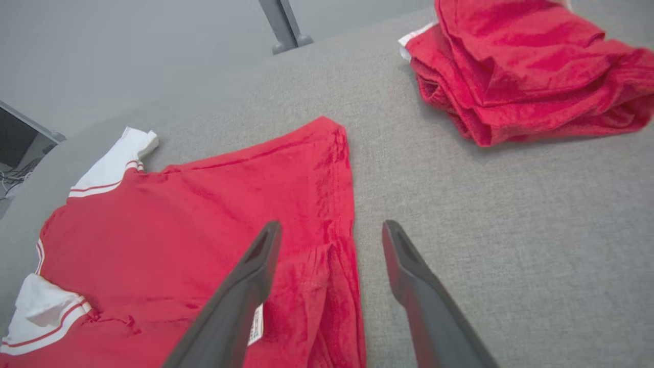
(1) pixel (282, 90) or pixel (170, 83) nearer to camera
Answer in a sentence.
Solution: I'd say pixel (282, 90).
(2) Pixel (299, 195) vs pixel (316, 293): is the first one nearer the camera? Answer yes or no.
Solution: No
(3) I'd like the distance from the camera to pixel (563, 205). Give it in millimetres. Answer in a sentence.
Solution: Its depth is about 167 mm.
